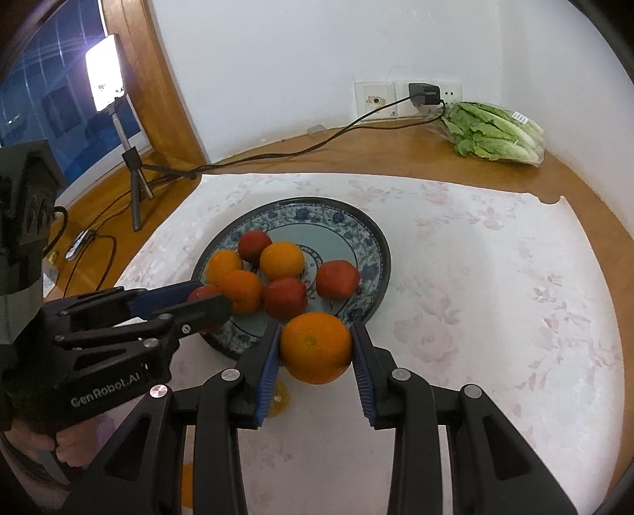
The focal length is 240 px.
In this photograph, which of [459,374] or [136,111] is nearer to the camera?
[459,374]

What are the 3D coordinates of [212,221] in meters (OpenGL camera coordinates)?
(-0.138, 0.059, -0.295)

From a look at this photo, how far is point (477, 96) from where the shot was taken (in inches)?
15.37

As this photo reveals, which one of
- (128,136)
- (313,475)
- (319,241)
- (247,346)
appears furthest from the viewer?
(128,136)

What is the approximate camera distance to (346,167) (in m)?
0.33

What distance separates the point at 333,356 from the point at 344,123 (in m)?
0.49

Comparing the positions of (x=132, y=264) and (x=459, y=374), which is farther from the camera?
(x=132, y=264)

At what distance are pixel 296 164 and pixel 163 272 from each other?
256 millimetres

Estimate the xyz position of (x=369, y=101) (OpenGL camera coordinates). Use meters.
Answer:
(0.105, 0.339, -0.408)

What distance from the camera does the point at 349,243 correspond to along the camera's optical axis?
21.8 centimetres

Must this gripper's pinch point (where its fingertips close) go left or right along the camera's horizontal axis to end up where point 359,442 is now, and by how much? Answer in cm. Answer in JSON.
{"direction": "right", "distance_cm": 2.5}

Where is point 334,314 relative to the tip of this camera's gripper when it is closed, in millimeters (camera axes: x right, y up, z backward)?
(11, 2, -47)

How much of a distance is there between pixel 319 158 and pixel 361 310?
0.953ft

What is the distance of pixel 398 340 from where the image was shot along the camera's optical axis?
16.0 cm

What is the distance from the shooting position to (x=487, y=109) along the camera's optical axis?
28.4cm

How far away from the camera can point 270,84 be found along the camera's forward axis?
36.3cm

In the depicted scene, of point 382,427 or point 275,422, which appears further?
point 275,422

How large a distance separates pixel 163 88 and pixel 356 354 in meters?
0.52

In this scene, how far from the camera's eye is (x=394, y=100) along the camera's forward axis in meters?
0.41

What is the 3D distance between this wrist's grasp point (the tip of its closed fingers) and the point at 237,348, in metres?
0.07

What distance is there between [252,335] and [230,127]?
1.394 feet

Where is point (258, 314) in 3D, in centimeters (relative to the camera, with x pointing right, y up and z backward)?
(-4.7, -3.8, -18.7)

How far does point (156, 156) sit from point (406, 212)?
0.49m

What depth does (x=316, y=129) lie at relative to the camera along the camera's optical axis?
1.457 feet

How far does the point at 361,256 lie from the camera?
0.673 feet

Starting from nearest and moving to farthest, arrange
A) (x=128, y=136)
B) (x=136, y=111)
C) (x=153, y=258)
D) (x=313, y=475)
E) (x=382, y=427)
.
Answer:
(x=382, y=427) → (x=313, y=475) → (x=153, y=258) → (x=136, y=111) → (x=128, y=136)

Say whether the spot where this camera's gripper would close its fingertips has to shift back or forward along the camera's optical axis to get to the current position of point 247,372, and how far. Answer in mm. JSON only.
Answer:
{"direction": "back", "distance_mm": 49}
